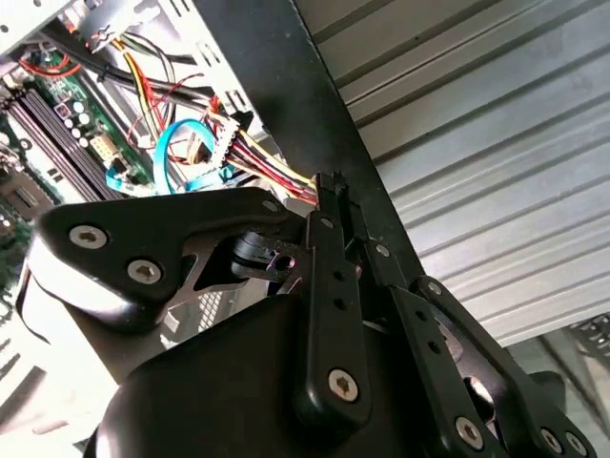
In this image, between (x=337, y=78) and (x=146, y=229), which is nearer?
(x=146, y=229)

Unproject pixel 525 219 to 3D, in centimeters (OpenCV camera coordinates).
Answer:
(22.9, -0.7, 38.7)

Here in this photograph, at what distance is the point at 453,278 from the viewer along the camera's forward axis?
16.67 inches

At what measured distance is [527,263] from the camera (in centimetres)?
41.2

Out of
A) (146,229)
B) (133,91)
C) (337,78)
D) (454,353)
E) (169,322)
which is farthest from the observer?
(337,78)

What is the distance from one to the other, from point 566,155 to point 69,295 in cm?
41.6

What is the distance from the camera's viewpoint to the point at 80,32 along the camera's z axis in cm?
25.3

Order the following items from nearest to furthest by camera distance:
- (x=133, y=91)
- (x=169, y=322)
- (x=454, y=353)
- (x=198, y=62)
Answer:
(x=454, y=353) < (x=198, y=62) < (x=169, y=322) < (x=133, y=91)

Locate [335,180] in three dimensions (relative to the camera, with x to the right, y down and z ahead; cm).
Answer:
(1.3, -2.0, 16.0)

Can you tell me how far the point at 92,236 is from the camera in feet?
0.245

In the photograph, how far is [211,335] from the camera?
0.232 ft

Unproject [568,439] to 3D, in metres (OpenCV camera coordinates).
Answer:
(0.060, 0.048, 0.084)

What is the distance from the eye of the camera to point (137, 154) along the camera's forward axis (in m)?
0.344

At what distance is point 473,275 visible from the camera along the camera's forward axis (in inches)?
16.56

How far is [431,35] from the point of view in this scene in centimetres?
30.6

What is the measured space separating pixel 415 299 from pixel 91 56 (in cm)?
27.6

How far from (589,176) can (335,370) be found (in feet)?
1.344

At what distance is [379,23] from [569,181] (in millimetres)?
241

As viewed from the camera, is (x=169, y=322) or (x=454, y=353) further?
(x=169, y=322)

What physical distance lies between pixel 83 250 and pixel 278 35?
119 mm

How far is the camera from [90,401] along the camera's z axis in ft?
0.223

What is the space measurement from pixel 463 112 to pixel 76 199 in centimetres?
37.2
